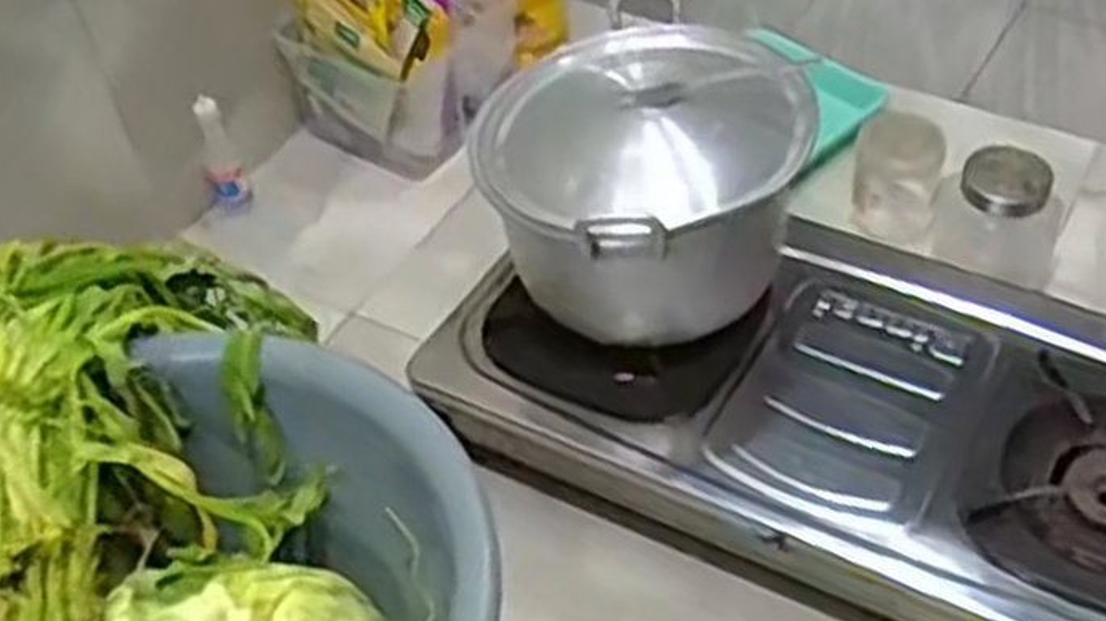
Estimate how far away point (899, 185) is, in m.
1.268
